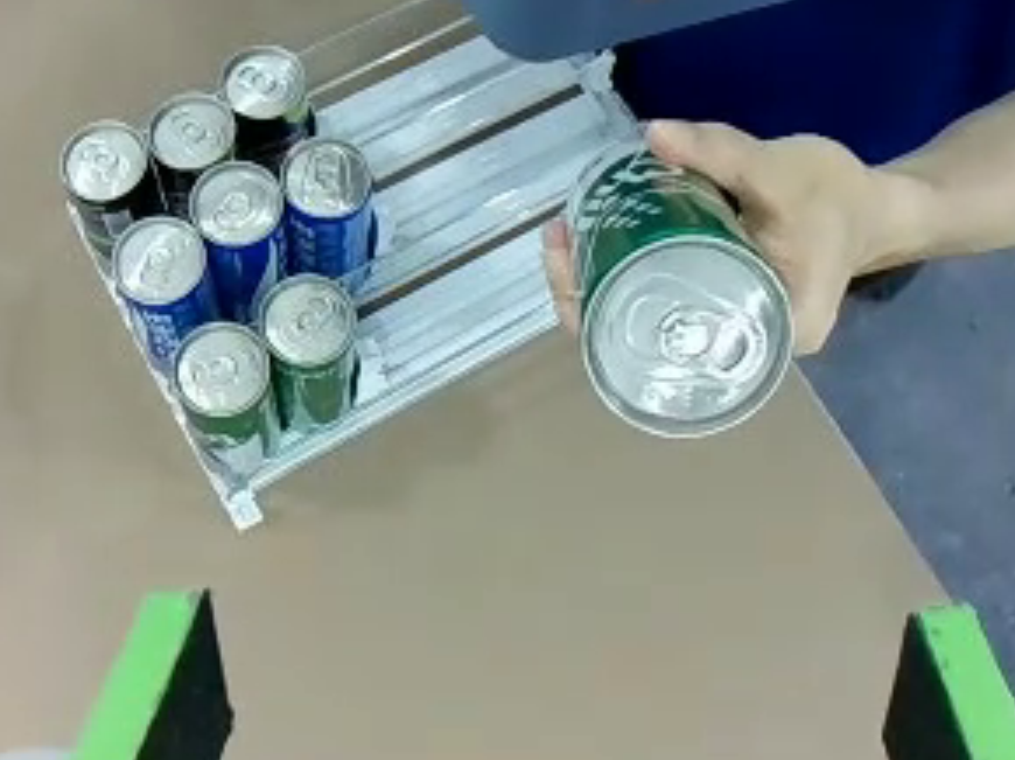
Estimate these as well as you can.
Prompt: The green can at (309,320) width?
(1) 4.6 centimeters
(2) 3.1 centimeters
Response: (1) 4.6 centimeters

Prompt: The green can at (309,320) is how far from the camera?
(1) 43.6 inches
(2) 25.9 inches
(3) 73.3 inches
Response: (2) 25.9 inches

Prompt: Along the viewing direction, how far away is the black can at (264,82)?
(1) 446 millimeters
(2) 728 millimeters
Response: (2) 728 millimeters

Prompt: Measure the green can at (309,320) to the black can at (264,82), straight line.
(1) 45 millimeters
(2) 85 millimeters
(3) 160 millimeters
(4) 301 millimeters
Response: (3) 160 millimeters

